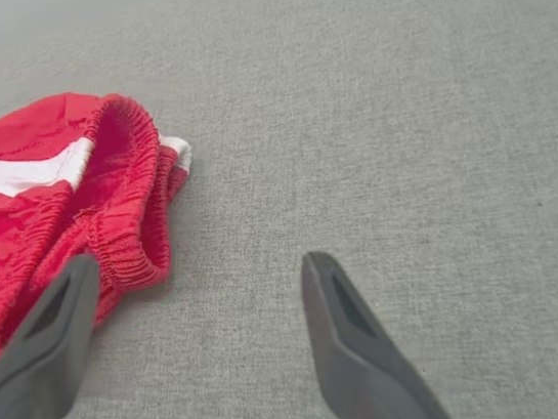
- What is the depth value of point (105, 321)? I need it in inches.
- ~7.6 inches
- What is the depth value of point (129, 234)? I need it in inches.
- ~6.8 inches
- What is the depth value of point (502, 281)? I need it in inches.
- ~6.5 inches
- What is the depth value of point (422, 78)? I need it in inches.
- ~8.8 inches
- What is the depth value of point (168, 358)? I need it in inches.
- ~7.0 inches
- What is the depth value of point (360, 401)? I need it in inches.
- ~3.0 inches
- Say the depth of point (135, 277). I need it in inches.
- ~7.0 inches
